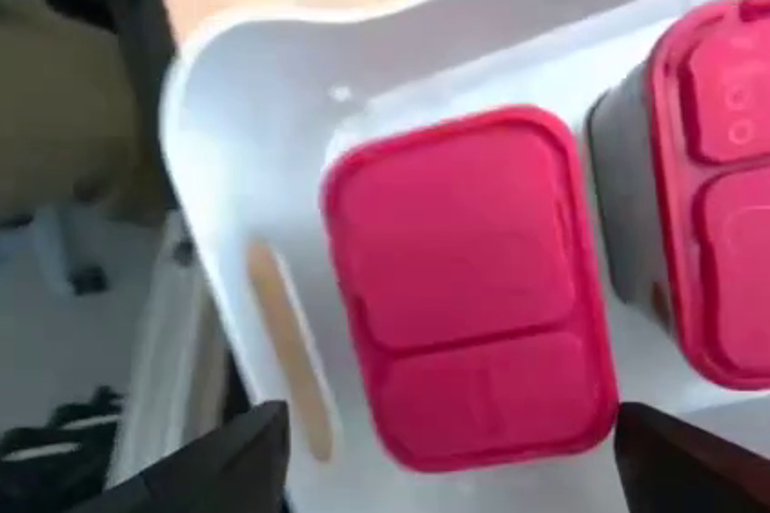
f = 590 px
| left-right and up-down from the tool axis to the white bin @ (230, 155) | 4.8 centimeters to the left, 4.4 centimeters up |
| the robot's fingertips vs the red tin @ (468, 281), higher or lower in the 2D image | lower |
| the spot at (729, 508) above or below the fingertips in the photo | below |
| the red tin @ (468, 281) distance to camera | 10.8 centimeters |
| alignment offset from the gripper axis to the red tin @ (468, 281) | 0.2 centimeters to the right, 2.5 centimeters up |
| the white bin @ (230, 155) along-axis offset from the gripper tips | 3.8 centimeters |
